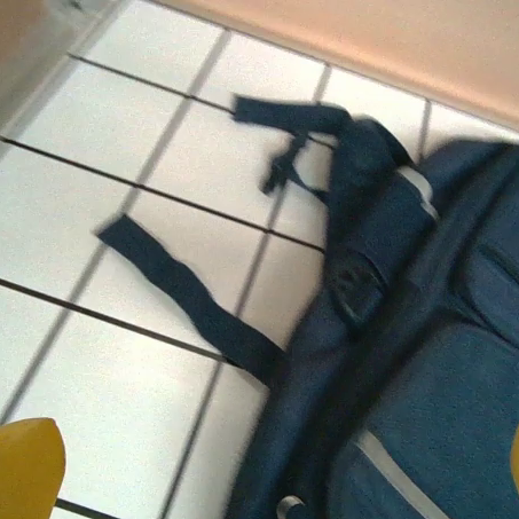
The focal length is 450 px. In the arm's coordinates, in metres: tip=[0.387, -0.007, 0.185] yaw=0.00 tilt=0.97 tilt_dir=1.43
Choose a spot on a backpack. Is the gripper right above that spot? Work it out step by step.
Backpack: pixel (465, 345)
Where the gripper would land: (217, 492)
Gap right in the picture ≈ 0.127 m
Gap up in the picture ≈ 0.072 m
Picture right, in the arm's axes = (cos(yaw), sin(yaw)) = (cos(0.00), sin(0.00)) = (1.000, 0.000)
Picture up, in the arm's axes = (-sin(yaw), cos(yaw)) = (0.000, 1.000)
Move = gap right * picture right + gap up * picture up = 0.127 * (1.000, 0.000) + 0.072 * (0.000, 1.000) = (0.127, 0.072) m
New position = tip + move = (0.387, -0.007) + (0.127, 0.072) = (0.514, 0.065) m
Distance to move = sqrt(0.127^2 + 0.072^2) = 0.146 m
Lined up (within 0.02 m)? 0.146 >= 0.02, so no
